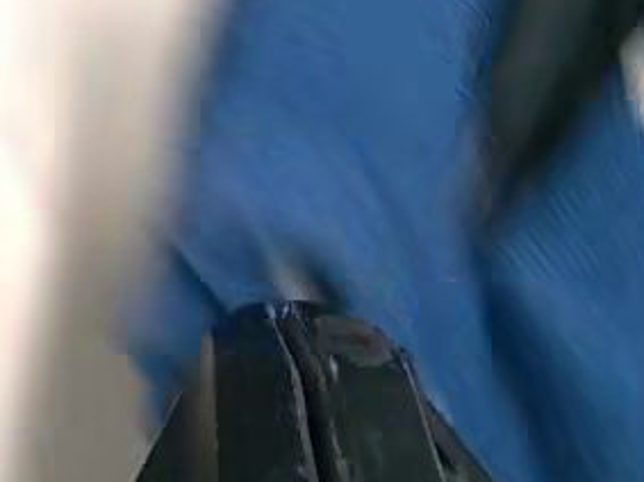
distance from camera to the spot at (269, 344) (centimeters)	7.7
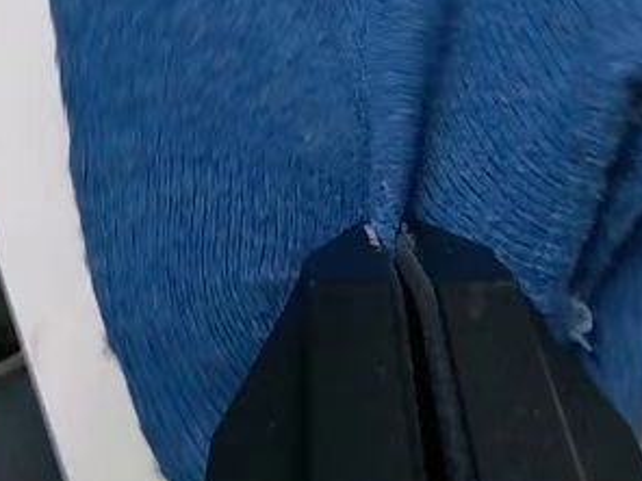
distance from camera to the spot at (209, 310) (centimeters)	10.4
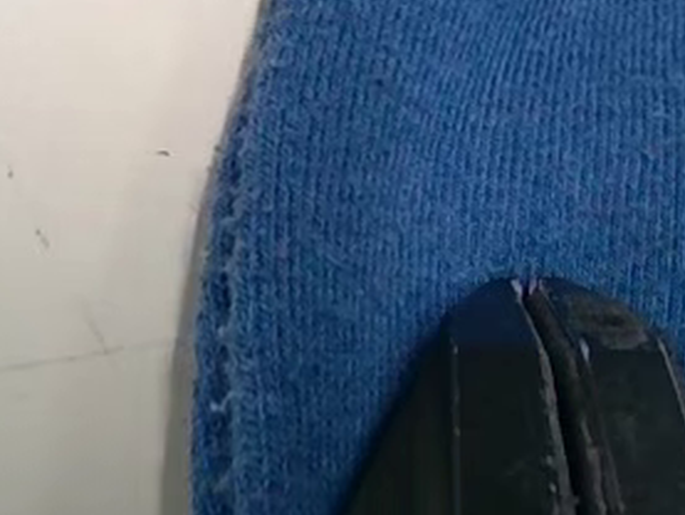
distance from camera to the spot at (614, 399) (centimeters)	6.9
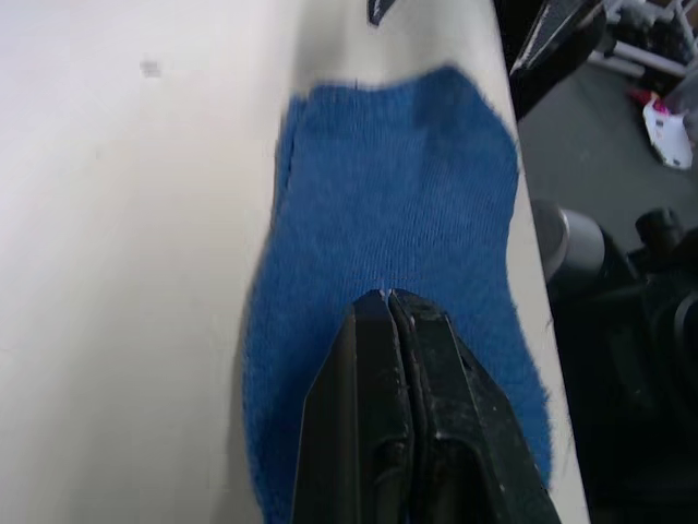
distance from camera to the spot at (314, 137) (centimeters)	14.6
